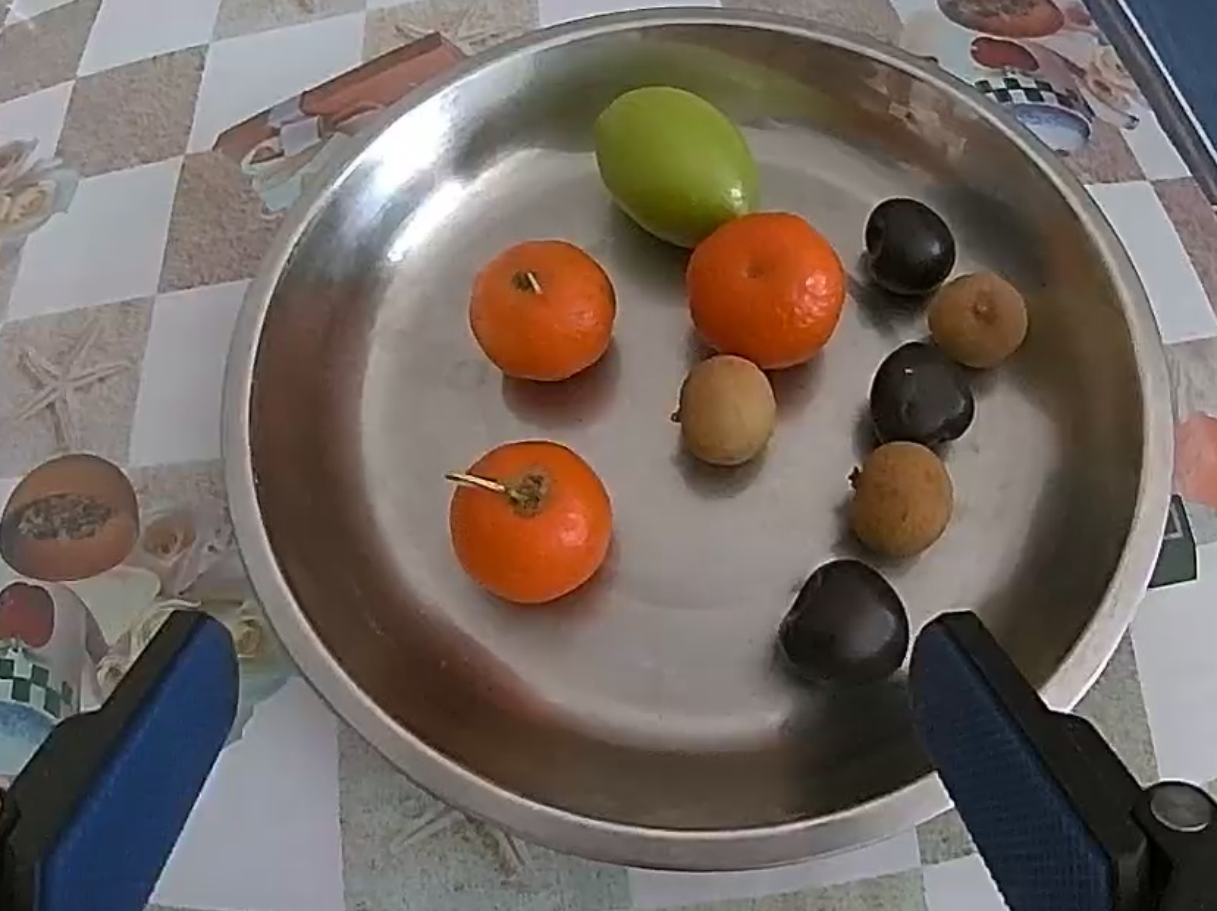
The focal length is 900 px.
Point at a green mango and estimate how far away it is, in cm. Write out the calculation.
Pixel: (681, 170)
Endpoints: (610, 196), (735, 125)
Span in the image = √((735 - 610)² + (196 - 125)²) = 144 px
True span ≈ 4.0 cm
Depth = focal length × true span / span in the image = 900 × 4.0 / 144 = 25.0 cm
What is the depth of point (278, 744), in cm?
20.1
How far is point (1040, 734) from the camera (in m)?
0.079
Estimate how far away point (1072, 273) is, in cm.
21.6
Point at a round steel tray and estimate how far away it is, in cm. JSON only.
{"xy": [624, 721], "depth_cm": 19.7}
